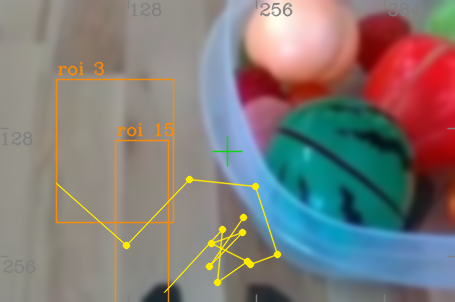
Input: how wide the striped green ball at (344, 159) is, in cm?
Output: about 5.6 centimeters
